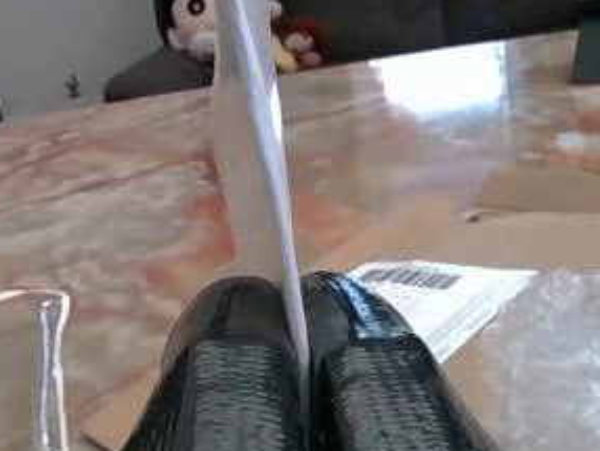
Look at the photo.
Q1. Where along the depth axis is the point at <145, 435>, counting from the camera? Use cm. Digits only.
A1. 6.4

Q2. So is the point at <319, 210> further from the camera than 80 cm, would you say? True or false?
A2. false

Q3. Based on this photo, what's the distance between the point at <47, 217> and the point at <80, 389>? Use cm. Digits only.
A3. 27.2

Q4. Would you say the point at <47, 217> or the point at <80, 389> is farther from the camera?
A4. point at <47, 217>

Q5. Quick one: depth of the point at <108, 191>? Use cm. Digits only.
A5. 63.7

